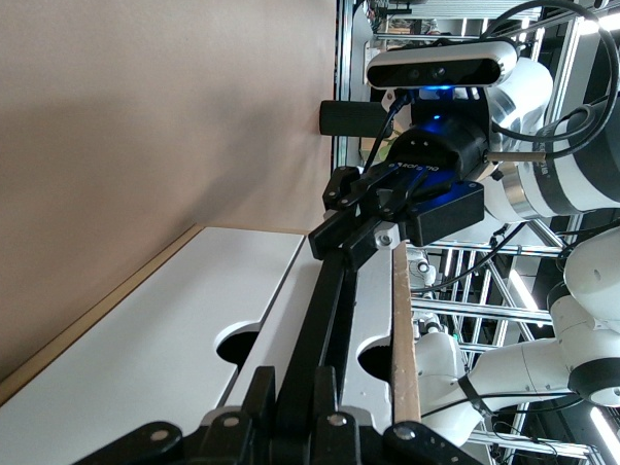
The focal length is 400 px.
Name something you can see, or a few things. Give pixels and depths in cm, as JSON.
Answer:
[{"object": "bar", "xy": [330, 308], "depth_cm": 20.6}]

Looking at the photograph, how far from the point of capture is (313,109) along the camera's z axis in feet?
3.42

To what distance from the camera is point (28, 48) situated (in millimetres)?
204

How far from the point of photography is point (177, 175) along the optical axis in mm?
365

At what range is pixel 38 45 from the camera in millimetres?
210

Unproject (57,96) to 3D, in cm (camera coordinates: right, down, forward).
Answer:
(-14.0, -7.6, 22.3)

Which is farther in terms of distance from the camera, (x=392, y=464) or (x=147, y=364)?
(x=147, y=364)

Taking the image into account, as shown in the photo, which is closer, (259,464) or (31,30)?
(259,464)

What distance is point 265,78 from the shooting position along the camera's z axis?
0.60 m

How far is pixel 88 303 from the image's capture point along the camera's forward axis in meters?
0.26

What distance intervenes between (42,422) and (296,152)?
2.410 feet

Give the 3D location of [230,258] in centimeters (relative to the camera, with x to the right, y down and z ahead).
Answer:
(-6.6, 2.2, 33.5)

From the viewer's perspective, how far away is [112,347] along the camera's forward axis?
234mm

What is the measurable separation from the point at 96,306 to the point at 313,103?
868 millimetres

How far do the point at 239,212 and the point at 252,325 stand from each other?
1.000ft

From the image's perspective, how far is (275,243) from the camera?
36.0 cm

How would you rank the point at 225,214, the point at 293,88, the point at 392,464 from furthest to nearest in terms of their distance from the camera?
the point at 293,88
the point at 225,214
the point at 392,464

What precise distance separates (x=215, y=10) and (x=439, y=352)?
2.420ft
